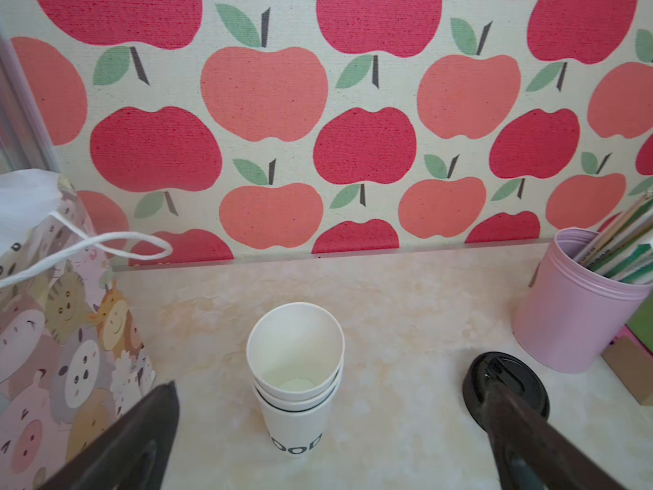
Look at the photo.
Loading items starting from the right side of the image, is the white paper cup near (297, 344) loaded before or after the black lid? after
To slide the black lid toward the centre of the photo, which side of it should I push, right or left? right
